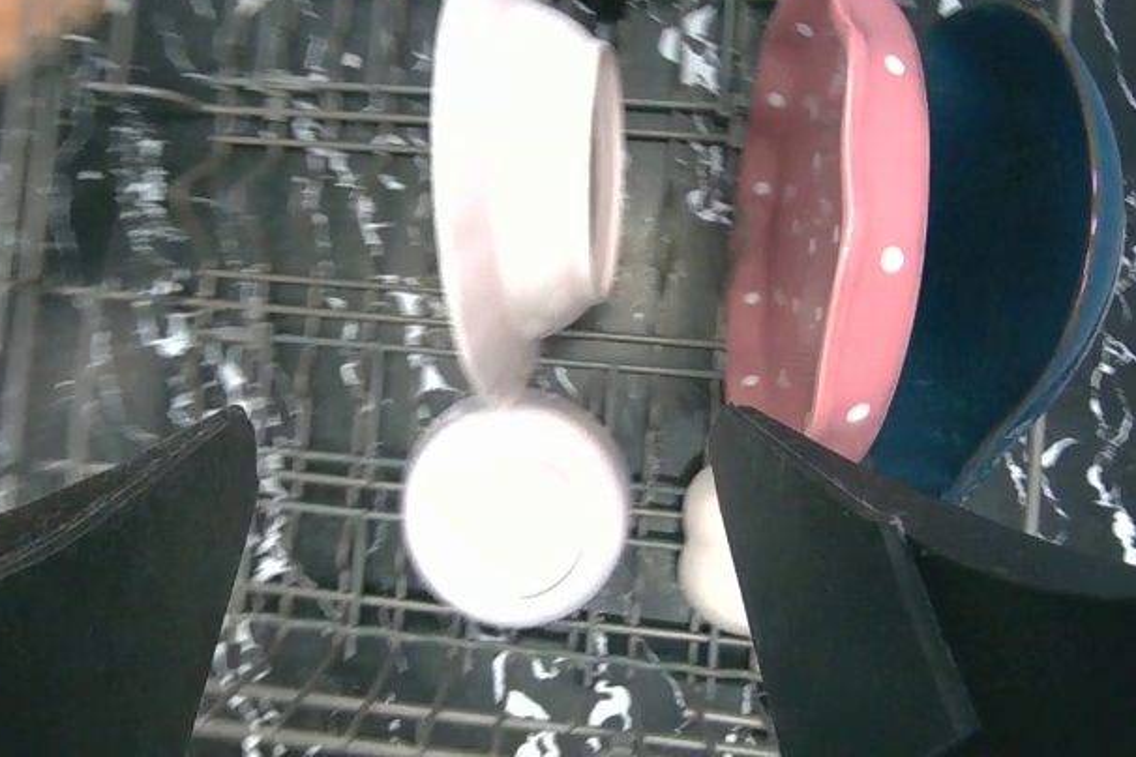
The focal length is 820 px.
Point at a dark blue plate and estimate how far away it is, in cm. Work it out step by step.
Pixel: (1028, 177)
Edges: (977, 484), (1040, 14)
Apparent span = sqrt((1040 - 977)**2 + (484 - 14)**2) = 474 px
Physical span ~ 15.7 cm
Distance = focal length * physical span / apparent span = 820 * 15.7 / 474 = 27.2 cm
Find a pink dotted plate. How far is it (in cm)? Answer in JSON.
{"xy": [850, 315], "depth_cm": 21.2}
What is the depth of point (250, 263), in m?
0.424
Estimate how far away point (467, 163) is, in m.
0.239
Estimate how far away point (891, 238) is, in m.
0.207
